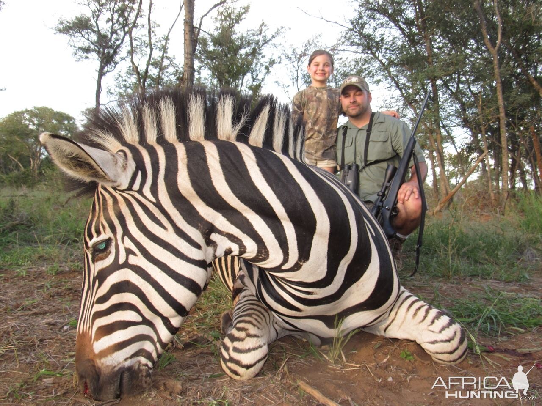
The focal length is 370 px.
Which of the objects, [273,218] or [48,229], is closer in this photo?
[273,218]

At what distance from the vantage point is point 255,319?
1.94m

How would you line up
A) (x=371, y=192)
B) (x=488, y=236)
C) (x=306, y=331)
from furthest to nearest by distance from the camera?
(x=488, y=236)
(x=371, y=192)
(x=306, y=331)

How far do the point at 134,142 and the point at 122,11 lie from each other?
20.6 metres

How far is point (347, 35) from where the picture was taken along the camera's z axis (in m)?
14.4

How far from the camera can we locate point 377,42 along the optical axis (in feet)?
47.2

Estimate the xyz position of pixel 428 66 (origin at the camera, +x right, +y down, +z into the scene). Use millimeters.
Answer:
(5509, -4797, 12812)

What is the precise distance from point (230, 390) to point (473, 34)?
50.2 feet

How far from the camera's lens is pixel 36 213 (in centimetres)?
556

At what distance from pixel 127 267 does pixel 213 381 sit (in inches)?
28.7

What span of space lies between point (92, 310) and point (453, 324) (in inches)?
66.5

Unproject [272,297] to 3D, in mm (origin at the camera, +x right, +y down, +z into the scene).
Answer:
(5, 481, 1851)

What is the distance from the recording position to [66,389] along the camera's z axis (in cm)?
168

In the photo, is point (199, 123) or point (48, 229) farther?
point (48, 229)

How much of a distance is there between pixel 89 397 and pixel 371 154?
3.00m

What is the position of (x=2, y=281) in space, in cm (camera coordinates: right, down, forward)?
(-245, 72, 334)

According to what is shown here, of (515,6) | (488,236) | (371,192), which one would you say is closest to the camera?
(371,192)

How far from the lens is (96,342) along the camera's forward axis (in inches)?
56.8

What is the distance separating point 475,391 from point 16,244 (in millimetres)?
4950

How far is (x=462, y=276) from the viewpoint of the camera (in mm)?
3635

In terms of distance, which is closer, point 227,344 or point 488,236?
point 227,344

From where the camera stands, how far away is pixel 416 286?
3312 mm

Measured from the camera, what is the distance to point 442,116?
44.3 feet
